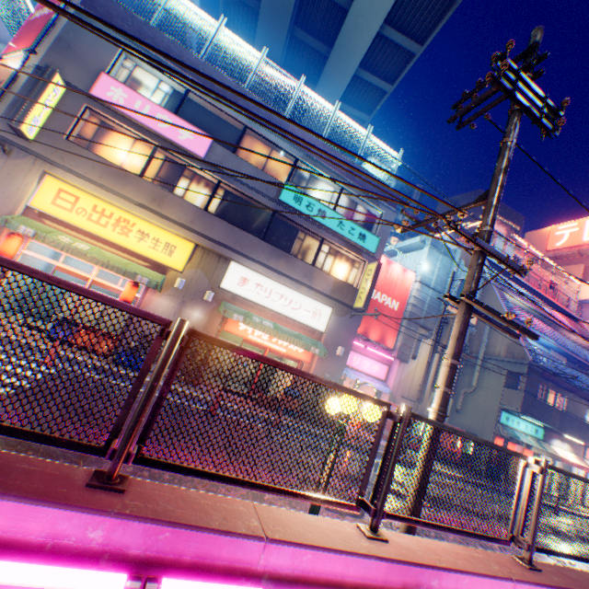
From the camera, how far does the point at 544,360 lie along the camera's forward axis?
63.3 ft

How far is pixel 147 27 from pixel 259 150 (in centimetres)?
634

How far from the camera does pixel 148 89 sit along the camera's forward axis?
41.4 feet

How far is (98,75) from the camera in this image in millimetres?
11406

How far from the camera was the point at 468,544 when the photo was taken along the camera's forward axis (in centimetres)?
702

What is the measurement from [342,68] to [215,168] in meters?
15.8

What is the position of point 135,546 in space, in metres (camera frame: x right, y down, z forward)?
(-1.05, 1.66, 1.94)

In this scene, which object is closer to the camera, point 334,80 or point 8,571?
point 8,571

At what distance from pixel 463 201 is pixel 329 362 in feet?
254

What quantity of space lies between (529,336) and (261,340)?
10103mm

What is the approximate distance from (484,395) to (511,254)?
15.8m

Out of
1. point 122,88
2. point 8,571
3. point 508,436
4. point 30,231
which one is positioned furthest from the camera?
point 508,436

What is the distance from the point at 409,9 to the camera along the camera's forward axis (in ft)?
60.2

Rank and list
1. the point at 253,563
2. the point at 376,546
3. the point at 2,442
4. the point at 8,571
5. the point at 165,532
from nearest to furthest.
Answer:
the point at 8,571, the point at 165,532, the point at 253,563, the point at 376,546, the point at 2,442

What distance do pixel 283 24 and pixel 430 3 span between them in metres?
9.29

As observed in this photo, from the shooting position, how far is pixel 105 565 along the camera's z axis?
188 centimetres

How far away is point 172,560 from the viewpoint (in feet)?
6.61

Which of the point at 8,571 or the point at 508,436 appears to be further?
the point at 508,436

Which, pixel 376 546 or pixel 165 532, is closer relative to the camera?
pixel 165 532

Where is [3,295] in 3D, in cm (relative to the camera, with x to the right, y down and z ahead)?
(-1078, 5, 1090)

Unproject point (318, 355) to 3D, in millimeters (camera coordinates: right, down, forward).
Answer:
(1099, 2757, 13266)

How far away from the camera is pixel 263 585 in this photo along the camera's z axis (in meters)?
2.22

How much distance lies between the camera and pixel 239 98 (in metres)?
13.4
